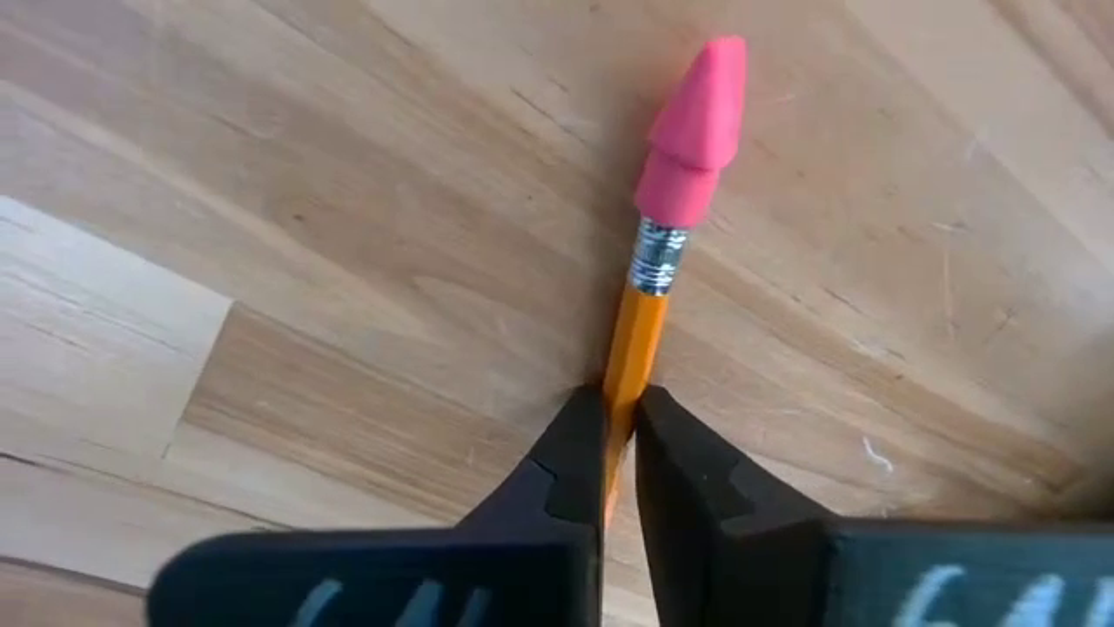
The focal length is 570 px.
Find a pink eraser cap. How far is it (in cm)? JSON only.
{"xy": [693, 133], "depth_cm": 7.4}
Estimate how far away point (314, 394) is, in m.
0.103
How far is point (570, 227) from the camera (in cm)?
8.9
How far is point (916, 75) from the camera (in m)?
0.080
